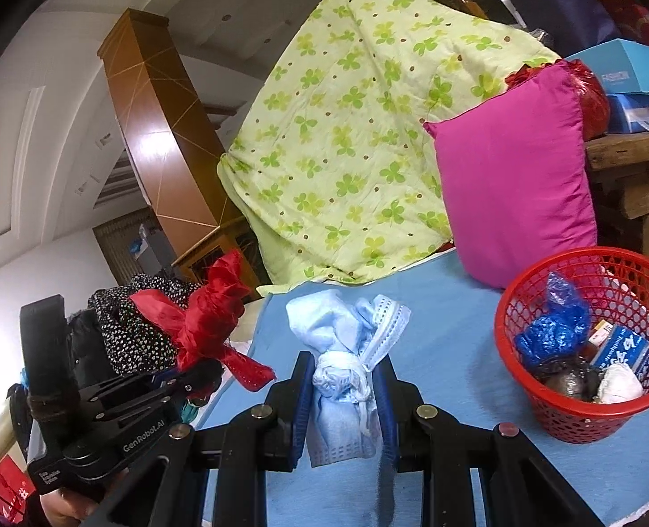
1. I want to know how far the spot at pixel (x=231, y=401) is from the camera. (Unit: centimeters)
62.6 centimeters
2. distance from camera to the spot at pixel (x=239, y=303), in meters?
0.195 meters
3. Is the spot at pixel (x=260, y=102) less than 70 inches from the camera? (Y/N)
Y
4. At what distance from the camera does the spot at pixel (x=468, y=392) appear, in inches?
12.4 inches
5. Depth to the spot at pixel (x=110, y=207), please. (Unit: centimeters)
363.6 centimeters
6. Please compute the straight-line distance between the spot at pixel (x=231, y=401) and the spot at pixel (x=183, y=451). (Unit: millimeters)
682 millimeters
